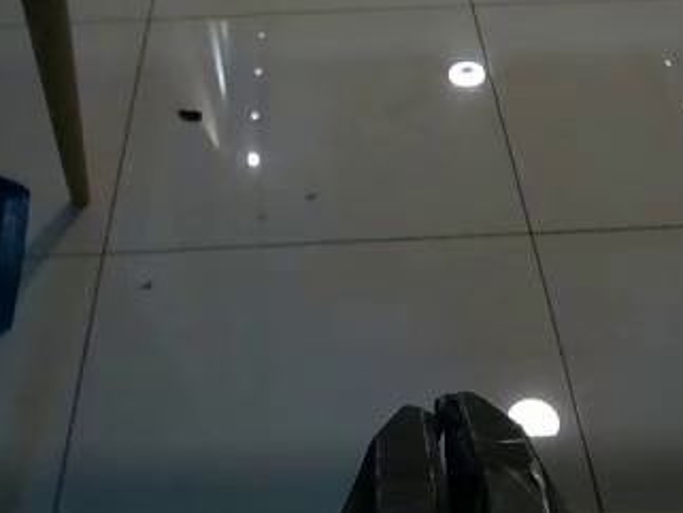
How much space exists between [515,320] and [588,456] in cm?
20.3

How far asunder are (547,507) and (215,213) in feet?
3.77

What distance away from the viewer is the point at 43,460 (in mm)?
949

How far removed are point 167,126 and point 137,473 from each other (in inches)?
23.42

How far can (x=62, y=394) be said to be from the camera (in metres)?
1.01

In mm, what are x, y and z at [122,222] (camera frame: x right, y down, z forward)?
(-297, -45, 1204)

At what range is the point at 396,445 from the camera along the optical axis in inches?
3.48

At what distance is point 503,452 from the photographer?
88 millimetres

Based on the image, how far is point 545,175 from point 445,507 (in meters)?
1.21

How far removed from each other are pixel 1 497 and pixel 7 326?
235 mm

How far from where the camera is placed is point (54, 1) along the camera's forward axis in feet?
3.08

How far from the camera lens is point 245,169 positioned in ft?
4.18

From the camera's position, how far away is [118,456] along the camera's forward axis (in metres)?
0.95

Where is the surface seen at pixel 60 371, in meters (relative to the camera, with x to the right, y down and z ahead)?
(-0.329, 0.136, 1.032)

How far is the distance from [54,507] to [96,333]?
0.23 m

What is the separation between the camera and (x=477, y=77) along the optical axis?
4.622 feet

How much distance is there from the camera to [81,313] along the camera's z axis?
1092 mm

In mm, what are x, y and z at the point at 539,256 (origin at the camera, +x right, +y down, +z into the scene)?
(259, 0, 1138)
